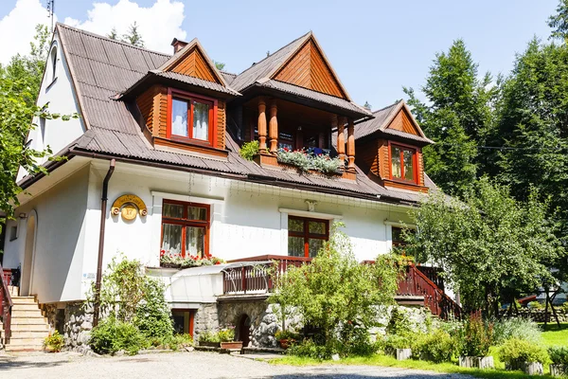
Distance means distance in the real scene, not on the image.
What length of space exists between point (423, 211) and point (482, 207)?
1.78 metres

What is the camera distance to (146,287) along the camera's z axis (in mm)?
14523

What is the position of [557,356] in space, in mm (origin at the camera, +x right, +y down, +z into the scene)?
(4502, 2754, 9438)

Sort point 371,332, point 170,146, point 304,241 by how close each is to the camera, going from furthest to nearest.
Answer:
point 304,241
point 170,146
point 371,332

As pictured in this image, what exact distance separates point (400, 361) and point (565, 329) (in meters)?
12.7

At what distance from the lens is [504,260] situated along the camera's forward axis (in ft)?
54.3

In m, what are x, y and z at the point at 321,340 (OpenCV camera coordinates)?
(0.82, 3.32, 12.60)

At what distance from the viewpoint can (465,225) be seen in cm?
1695

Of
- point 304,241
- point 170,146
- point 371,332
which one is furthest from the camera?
point 304,241

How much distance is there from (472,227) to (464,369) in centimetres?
755

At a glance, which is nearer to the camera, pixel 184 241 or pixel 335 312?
pixel 335 312

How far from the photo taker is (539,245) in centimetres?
1709

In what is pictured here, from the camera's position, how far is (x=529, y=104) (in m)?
27.8

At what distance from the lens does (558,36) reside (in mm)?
32188

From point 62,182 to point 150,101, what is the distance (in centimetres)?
354

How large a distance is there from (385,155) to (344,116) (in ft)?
8.24

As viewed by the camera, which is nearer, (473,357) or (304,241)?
(473,357)

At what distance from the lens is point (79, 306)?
1467 cm

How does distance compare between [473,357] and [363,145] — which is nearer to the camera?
[473,357]

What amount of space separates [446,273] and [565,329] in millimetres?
7008

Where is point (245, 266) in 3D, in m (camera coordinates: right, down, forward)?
(-0.96, 1.94, 14.38)

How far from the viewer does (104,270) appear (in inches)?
578

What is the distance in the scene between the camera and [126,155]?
14.5 meters
